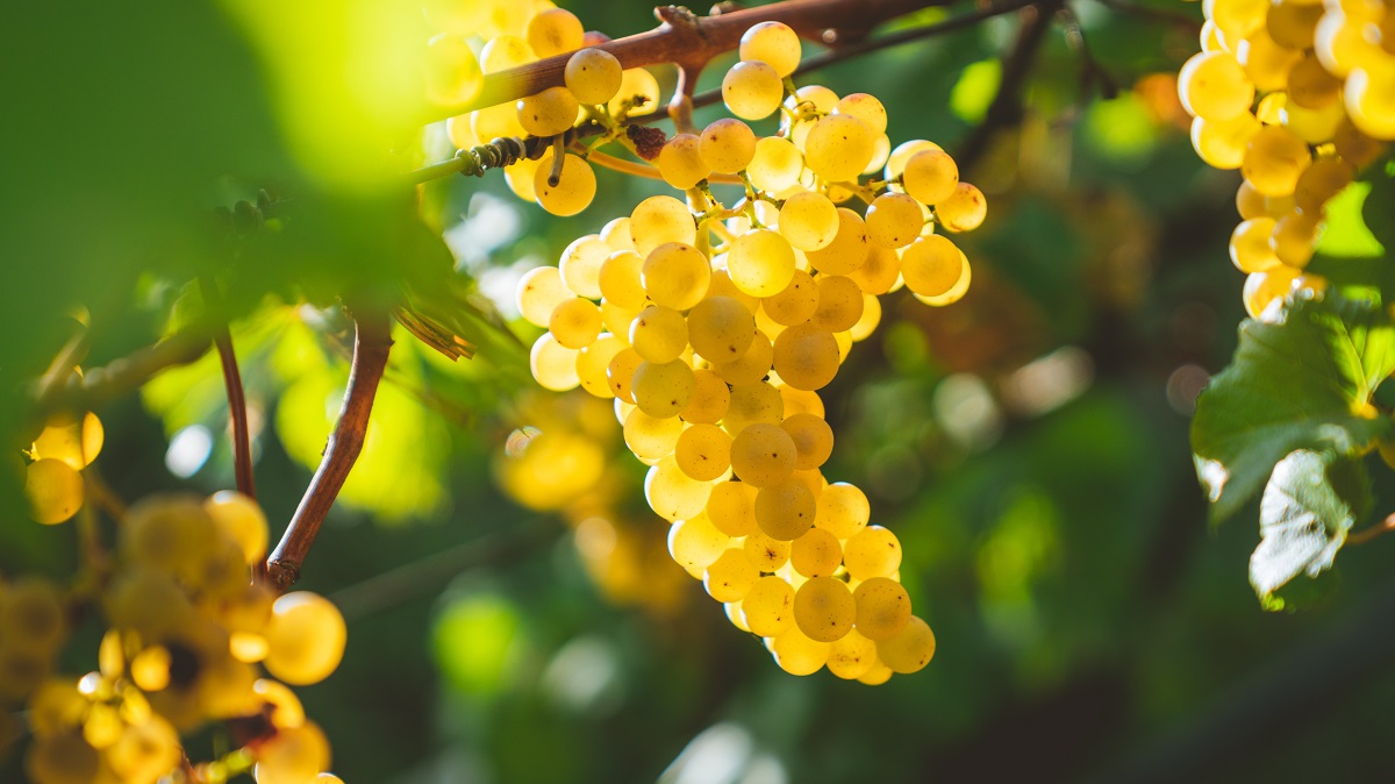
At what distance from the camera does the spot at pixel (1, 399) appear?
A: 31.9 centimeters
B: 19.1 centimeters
B
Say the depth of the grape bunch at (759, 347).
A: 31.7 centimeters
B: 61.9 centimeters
A
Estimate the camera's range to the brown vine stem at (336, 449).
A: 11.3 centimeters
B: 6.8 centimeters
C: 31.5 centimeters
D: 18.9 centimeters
C
